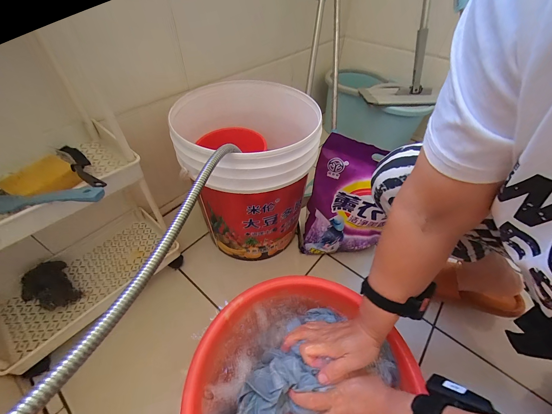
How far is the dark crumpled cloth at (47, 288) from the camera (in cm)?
52.3
